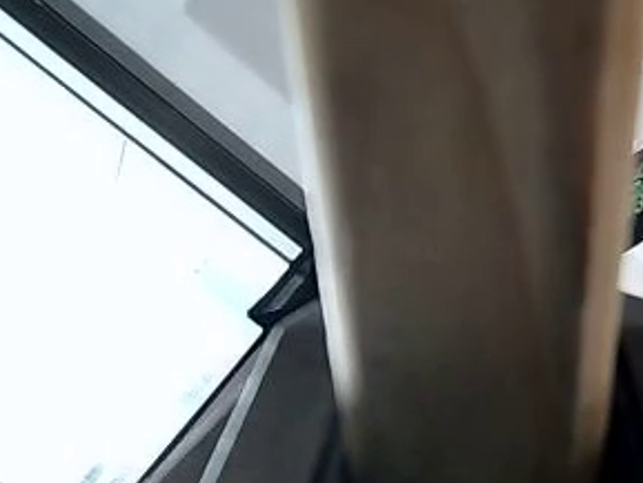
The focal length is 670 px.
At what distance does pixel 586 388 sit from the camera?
5.6cm

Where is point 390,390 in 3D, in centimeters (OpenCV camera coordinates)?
(0.6, 1.3, 5.9)

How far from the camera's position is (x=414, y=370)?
58 mm

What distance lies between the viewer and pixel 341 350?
59 mm

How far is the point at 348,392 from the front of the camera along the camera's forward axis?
60mm

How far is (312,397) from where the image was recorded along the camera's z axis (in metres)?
0.067

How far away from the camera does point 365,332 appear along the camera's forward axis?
5.8 centimetres

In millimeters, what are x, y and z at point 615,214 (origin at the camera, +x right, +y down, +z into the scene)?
(24, -2, 53)

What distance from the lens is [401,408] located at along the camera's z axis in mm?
59

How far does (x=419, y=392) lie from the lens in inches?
2.28

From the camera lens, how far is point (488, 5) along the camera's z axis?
48mm
